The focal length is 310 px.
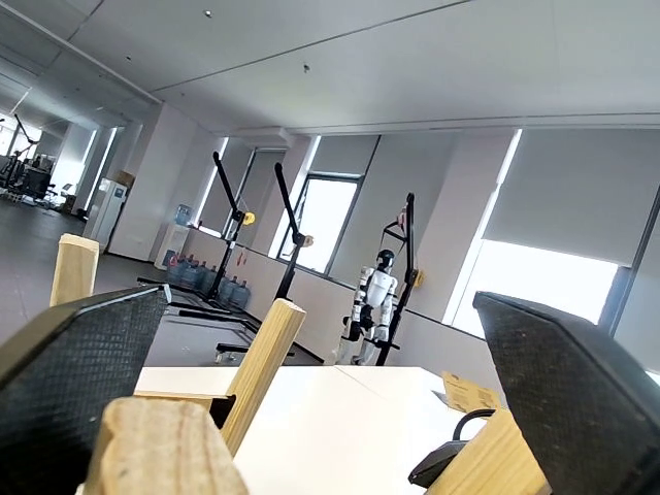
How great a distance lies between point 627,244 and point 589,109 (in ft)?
2.92

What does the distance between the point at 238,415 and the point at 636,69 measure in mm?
2444

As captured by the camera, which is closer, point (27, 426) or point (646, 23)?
point (27, 426)

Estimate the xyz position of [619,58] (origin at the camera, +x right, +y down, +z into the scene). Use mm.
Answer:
(1485, -1090, 1575)

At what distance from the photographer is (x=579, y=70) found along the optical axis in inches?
68.74

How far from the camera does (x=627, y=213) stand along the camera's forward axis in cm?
199.8

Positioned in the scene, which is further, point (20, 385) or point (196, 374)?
point (196, 374)

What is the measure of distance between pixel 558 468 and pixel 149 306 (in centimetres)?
10.0

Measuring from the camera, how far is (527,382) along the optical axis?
0.07 metres

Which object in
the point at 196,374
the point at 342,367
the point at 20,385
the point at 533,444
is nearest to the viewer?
the point at 20,385

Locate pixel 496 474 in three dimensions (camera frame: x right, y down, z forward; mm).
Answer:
(81, 99, 152)

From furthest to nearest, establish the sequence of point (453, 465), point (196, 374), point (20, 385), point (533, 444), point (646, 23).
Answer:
1. point (646, 23)
2. point (196, 374)
3. point (453, 465)
4. point (533, 444)
5. point (20, 385)

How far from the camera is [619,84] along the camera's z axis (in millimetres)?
1720

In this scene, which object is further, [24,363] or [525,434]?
[525,434]

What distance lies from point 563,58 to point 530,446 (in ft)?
7.84

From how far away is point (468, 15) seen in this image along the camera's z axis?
5.573ft

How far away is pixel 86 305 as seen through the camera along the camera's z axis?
0.06 meters

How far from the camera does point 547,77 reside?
6.170 ft

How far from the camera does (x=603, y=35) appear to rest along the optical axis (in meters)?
1.50

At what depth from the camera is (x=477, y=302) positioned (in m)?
0.09

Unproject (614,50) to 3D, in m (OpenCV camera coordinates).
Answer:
(1.432, -1.111, 1.545)

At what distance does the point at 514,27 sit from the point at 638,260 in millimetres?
1562
